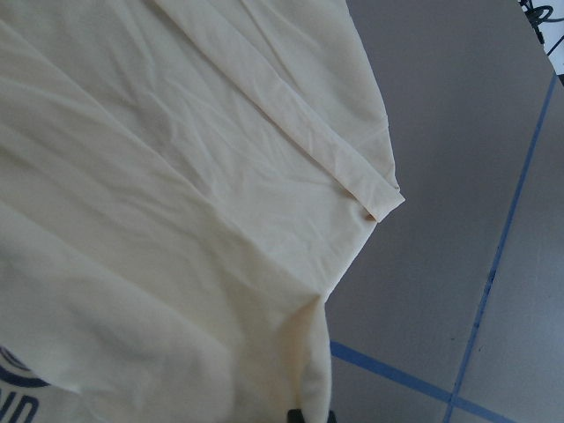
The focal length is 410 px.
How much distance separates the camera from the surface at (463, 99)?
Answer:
Around 37.8 centimeters.
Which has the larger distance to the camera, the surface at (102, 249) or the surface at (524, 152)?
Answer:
The surface at (524, 152).
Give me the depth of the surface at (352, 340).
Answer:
Around 30.9 centimeters.
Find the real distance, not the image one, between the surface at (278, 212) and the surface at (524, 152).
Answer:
Around 34.8 centimeters.
